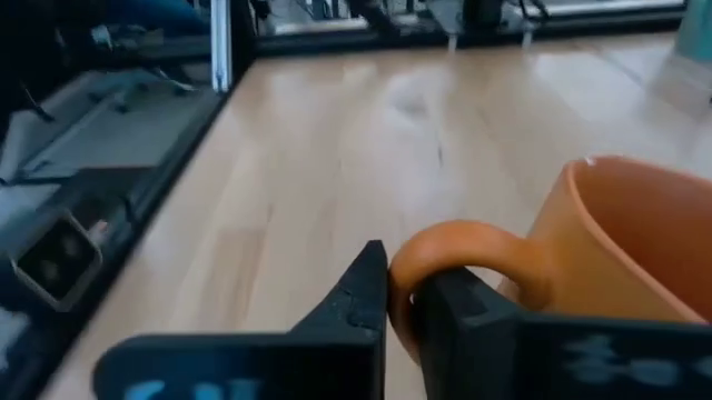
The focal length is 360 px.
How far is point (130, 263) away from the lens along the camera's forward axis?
241mm

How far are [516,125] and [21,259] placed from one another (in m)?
0.384

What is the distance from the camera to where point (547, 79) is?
437 mm

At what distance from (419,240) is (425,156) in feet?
0.805

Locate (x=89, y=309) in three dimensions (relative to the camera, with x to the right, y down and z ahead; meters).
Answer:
(-0.159, 0.065, 0.214)

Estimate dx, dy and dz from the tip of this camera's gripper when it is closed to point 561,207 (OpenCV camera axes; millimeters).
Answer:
(42, -17, -17)

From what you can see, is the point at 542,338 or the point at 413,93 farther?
the point at 413,93

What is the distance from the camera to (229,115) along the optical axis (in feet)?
1.362

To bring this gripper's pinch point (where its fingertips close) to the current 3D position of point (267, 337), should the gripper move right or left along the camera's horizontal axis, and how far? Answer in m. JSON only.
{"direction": "left", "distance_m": 0.019}

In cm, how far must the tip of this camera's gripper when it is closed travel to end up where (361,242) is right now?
13.4

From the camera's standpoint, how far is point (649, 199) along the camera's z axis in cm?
11.5

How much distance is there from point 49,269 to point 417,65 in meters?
0.451

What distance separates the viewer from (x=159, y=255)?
24.6cm

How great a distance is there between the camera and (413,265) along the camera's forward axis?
84 mm

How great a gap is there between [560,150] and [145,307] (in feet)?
1.099

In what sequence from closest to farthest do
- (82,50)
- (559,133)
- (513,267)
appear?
(513,267) → (559,133) → (82,50)

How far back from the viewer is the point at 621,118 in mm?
351

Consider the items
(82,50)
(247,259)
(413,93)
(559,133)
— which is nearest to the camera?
(247,259)

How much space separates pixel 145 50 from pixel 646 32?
0.757 meters

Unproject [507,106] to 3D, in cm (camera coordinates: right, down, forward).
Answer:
(16.2, -10.1, 38.8)

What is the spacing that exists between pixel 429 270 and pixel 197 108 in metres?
0.419

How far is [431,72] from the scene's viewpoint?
0.473 meters

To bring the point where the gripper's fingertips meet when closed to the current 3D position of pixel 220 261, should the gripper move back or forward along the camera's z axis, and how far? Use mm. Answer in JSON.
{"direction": "forward", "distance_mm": 128}

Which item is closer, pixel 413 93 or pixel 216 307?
pixel 216 307

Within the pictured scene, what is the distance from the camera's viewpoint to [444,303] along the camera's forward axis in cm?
6.8

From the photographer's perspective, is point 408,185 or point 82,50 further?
point 82,50

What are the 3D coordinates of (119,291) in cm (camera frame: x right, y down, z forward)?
(-14.6, 5.7, 22.3)
